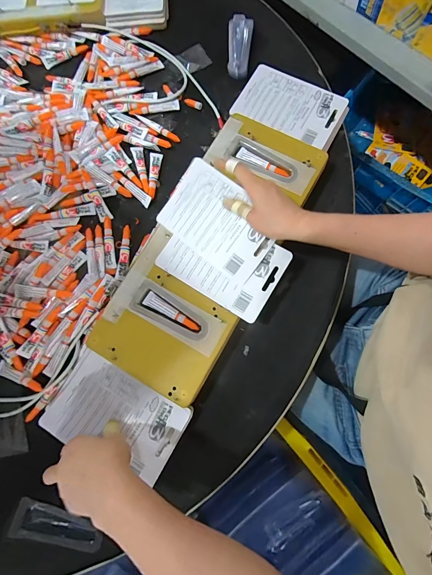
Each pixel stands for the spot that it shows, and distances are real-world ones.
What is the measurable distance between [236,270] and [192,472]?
277 millimetres

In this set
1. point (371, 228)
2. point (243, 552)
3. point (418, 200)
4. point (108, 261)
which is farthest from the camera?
point (418, 200)

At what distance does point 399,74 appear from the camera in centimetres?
49.4

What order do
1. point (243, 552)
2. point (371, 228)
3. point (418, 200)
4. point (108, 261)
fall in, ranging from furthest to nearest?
1. point (418, 200)
2. point (108, 261)
3. point (371, 228)
4. point (243, 552)

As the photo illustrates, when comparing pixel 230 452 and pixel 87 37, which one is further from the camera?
pixel 87 37

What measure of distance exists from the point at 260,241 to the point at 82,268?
28.6 centimetres

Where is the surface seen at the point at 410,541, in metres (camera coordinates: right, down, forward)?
(0.143, 0.183, 0.229)

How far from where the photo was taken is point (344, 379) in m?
0.469

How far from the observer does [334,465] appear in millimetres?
538

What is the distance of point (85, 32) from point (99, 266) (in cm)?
47.8

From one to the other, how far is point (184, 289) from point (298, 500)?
16.81 inches

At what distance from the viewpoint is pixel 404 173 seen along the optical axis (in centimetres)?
76.6

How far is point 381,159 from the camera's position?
0.777 meters

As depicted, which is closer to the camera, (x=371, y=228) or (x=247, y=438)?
(x=371, y=228)

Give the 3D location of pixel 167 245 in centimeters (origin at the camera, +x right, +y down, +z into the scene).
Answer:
(-6.9, -6.4, 45.3)

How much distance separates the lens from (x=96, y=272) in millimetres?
497

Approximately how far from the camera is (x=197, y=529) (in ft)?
1.013

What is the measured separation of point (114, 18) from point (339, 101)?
468 mm

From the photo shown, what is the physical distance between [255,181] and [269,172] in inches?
4.07

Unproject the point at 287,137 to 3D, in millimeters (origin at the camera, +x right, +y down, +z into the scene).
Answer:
(115, -242, 459)

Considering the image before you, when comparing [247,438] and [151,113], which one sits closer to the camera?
[247,438]

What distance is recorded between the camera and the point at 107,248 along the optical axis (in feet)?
1.641

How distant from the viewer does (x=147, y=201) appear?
1.659 ft
